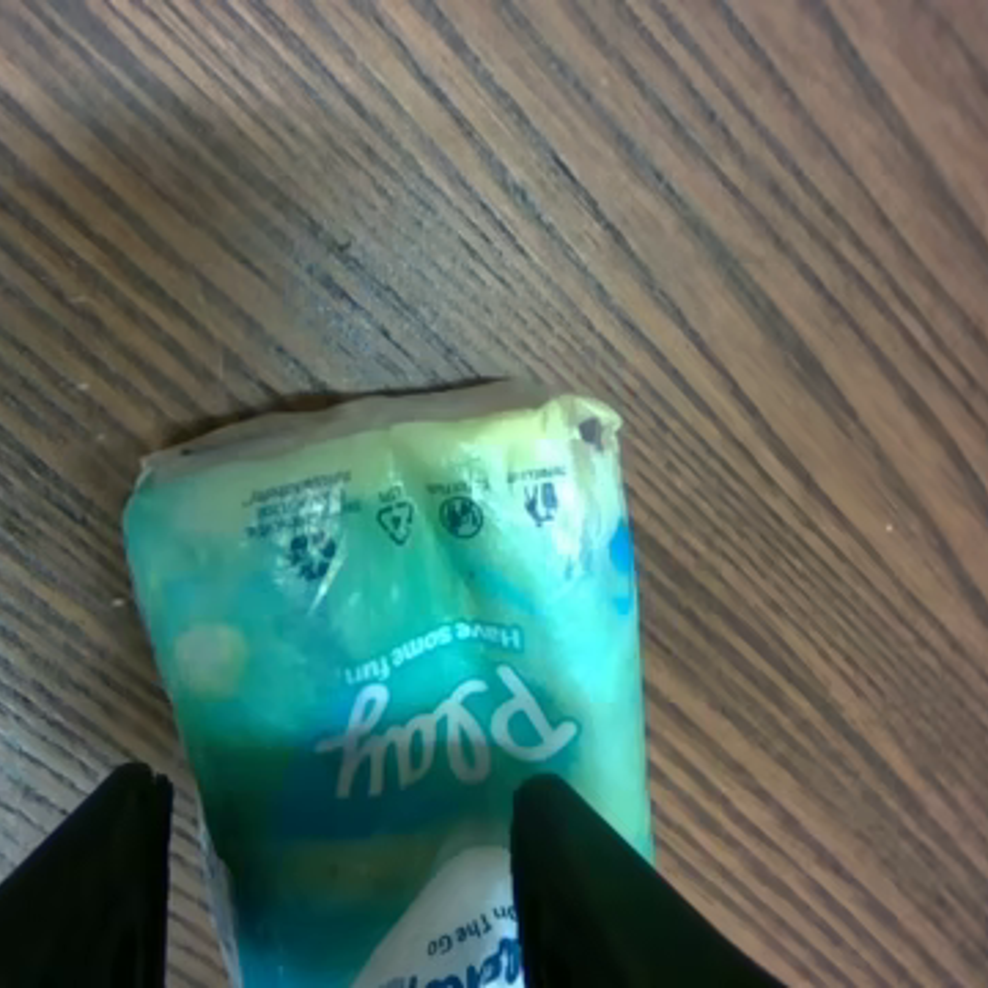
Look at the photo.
- According to the camera on the gripper, do we move up or down to point at the teal Play packet near (385, 660)?
= up
